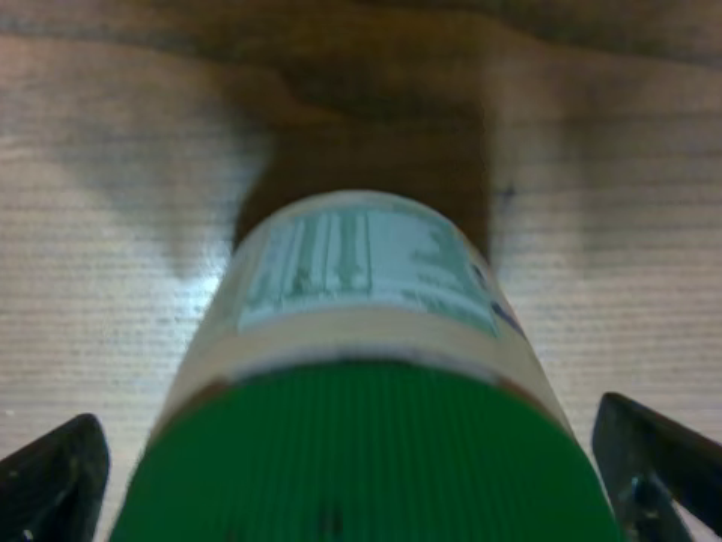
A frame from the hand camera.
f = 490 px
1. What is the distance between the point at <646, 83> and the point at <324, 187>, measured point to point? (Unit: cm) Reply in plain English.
A string stretched from the point at <646, 83> to the point at <324, 187> would measure 7.1 centimetres.
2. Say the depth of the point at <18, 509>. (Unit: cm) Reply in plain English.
The distance between the lens and the point at <18, 509> is 6.5 centimetres.
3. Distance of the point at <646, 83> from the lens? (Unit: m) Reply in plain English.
The camera is separated from the point at <646, 83> by 0.102 metres.
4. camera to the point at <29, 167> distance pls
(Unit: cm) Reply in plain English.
The camera sees the point at <29, 167> at a depth of 10.8 centimetres.
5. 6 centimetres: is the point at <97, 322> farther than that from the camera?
yes
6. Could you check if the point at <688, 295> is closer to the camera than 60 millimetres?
no
